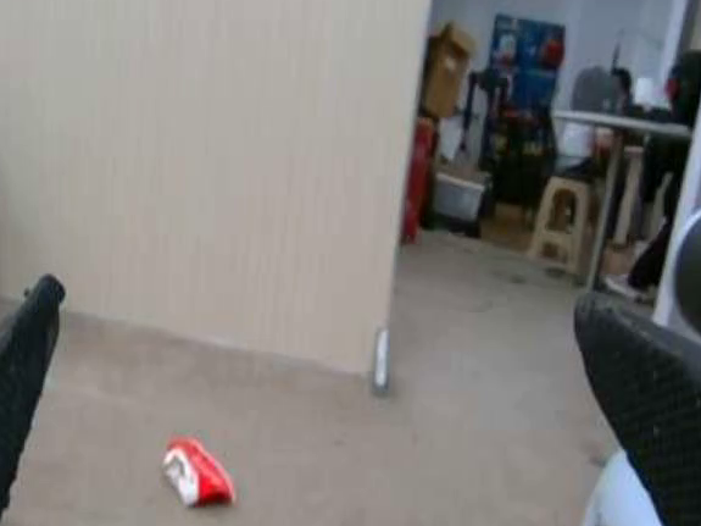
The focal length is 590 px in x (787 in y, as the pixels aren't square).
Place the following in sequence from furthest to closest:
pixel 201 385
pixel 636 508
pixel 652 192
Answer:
pixel 652 192
pixel 201 385
pixel 636 508

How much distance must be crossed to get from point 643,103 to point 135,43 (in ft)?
9.189

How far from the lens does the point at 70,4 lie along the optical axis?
1.548 m

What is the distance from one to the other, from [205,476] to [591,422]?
1200mm

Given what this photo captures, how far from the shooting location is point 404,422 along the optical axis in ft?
4.879

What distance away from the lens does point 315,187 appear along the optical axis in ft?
5.458

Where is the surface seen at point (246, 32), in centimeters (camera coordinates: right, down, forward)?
(-28.0, -45.9, 159.4)

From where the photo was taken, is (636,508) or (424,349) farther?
(424,349)

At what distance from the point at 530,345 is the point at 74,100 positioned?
172.9cm

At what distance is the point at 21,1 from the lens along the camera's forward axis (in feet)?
5.038

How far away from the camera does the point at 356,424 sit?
4.690 feet

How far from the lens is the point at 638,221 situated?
421.6 cm

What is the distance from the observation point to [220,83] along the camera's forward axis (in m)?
1.607

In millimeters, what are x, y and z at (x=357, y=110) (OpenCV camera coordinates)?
(14, -305, 1642)

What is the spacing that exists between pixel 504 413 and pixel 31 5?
154.0 centimetres

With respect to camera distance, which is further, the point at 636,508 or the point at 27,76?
the point at 27,76

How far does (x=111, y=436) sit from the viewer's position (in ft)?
3.735

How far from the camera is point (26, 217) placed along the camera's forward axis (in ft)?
5.288

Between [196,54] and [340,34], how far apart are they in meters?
0.386

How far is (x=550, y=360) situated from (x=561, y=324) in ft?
1.948

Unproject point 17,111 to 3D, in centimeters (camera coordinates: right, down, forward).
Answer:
(-92.6, -31.9, 157.0)

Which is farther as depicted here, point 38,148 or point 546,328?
point 546,328

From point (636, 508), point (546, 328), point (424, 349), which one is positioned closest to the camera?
point (636, 508)
